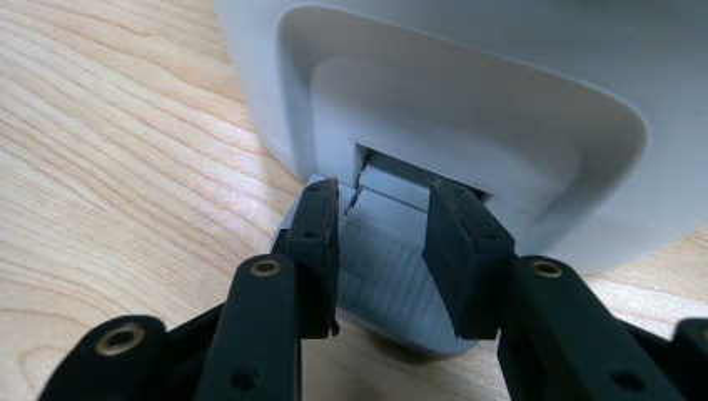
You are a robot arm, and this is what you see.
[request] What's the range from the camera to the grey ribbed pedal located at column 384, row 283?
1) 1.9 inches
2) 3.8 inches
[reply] 2
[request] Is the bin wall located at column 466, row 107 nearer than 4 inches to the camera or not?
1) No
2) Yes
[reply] 2
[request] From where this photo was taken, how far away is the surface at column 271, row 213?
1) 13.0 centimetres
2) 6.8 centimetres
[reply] 1
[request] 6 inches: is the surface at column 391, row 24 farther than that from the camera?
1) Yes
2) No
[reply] 2
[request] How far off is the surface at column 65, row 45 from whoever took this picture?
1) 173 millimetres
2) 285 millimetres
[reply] 1
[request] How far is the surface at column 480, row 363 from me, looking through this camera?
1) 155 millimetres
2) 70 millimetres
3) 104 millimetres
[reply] 3
